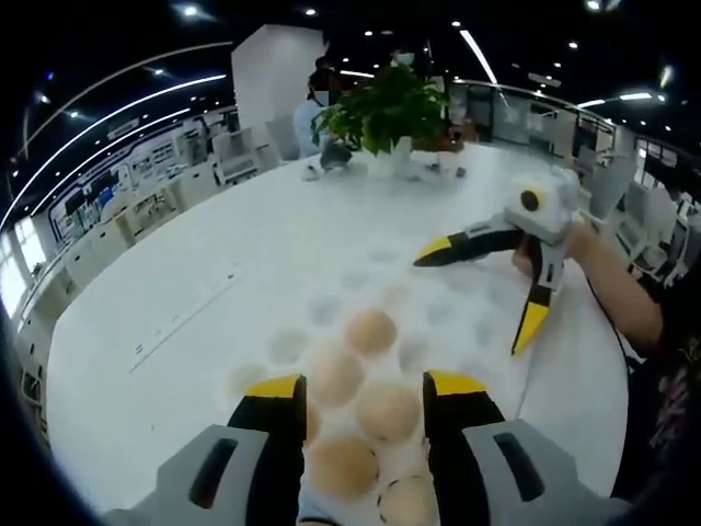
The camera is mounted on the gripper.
In camera coordinates, pixel (x=509, y=225) has a depth of 22.4 centimeters.
From pixel (x=346, y=418) to pixel (x=206, y=251) it is 43.2 centimeters.
As for pixel (x=346, y=418) and pixel (x=263, y=324), the farther away is pixel (x=263, y=324).
